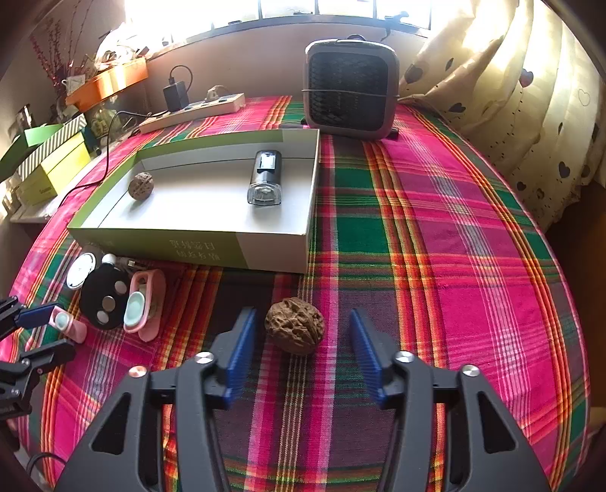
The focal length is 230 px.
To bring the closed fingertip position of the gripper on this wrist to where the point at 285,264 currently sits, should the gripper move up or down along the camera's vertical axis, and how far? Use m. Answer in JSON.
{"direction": "up", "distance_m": 0.030}

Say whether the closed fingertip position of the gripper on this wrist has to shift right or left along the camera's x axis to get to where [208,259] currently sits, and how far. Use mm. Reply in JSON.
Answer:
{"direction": "left", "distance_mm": 61}

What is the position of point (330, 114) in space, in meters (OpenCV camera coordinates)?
(0.035, -0.171, 0.248)

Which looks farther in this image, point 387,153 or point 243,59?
point 243,59

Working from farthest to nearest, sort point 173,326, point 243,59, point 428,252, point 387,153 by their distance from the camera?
1. point 243,59
2. point 387,153
3. point 428,252
4. point 173,326

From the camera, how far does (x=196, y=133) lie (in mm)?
318

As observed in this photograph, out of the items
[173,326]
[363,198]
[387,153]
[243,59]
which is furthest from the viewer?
[243,59]

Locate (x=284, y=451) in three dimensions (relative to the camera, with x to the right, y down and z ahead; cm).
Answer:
(-0.8, 9.5, 8.2)

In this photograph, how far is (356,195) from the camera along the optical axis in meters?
0.195

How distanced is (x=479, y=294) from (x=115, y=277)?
0.833ft

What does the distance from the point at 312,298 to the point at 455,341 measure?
0.094 m

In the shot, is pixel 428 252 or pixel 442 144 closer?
pixel 428 252

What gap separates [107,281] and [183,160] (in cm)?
18.0

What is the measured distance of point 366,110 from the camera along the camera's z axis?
0.747ft

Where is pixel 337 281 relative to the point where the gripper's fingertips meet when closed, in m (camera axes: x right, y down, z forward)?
(0.021, -0.020, 0.012)

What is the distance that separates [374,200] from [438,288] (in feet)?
0.303

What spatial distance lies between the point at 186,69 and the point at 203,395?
73.8 centimetres

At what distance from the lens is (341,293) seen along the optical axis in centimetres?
13.7

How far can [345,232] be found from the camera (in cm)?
16.6

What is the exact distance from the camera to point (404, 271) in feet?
0.471

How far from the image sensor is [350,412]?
94 millimetres

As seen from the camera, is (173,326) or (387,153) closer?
(173,326)

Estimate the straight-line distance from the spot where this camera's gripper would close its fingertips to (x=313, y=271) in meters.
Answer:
0.032

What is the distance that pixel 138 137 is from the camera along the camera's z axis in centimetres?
39.0

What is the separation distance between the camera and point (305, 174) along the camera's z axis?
0.693 feet

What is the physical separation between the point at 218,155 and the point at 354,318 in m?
0.223

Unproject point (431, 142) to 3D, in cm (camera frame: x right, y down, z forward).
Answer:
(19.5, -16.8, 28.0)
